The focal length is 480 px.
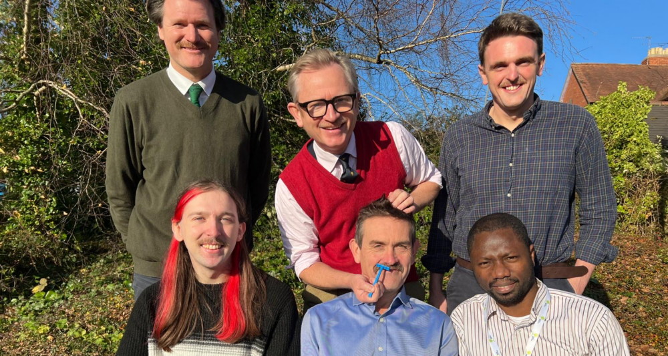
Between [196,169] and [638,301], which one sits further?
[638,301]

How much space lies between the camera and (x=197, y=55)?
97.0 inches

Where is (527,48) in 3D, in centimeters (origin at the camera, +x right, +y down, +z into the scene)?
(90, -60, 225)

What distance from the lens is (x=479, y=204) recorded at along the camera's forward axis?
2.44 metres

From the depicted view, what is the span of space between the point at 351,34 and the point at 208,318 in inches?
207

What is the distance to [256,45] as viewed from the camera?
6.68m

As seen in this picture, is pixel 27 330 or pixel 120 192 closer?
pixel 120 192

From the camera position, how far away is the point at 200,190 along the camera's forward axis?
2346mm

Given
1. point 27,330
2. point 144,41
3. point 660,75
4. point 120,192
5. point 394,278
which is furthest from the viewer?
point 660,75

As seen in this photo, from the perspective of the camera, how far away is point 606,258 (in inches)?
90.7

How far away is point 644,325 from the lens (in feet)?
17.3

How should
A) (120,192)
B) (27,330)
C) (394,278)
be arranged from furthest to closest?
1. (27,330)
2. (120,192)
3. (394,278)

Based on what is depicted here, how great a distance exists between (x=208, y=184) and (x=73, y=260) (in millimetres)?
5917

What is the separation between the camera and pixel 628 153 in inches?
372

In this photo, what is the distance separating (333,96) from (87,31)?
209 inches

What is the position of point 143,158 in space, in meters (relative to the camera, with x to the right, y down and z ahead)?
(-1.00, -0.10, 2.54)

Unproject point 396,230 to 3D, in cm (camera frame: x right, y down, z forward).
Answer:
(29, 25, 224)

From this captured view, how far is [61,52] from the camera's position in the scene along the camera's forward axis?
6.27 m

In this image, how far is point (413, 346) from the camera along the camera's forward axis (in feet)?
6.97

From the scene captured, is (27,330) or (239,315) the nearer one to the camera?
(239,315)

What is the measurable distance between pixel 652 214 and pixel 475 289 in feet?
29.7

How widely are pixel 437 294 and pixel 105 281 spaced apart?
5727mm

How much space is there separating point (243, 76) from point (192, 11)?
432 cm
